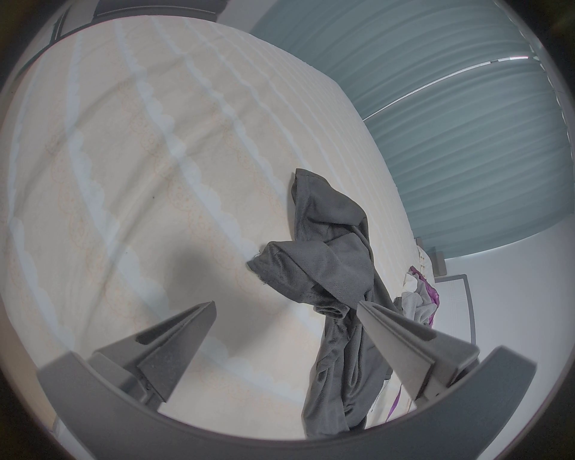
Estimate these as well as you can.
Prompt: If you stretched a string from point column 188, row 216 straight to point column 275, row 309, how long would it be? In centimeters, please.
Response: It comes to 10.8 cm.

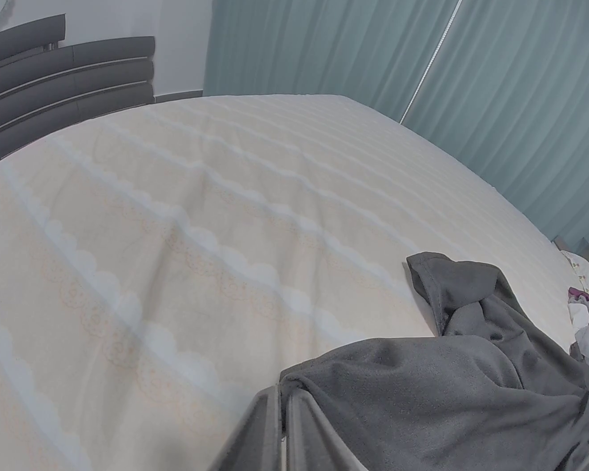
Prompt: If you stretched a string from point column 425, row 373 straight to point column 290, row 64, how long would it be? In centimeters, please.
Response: It comes to 185.5 cm.

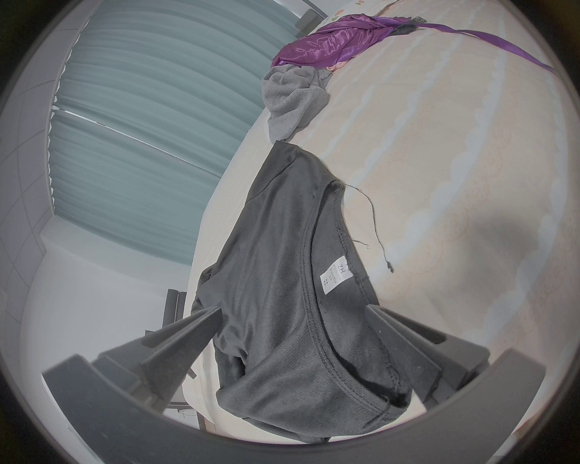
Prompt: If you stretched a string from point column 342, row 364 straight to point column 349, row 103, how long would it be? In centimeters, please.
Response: It comes to 31.8 cm.

